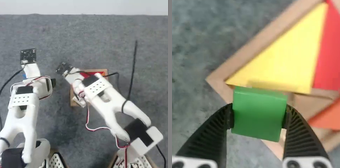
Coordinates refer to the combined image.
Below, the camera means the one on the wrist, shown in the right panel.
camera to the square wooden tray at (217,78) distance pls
13.0 cm
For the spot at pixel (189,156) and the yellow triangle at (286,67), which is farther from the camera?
The yellow triangle at (286,67)
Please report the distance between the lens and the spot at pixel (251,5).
12.6 cm
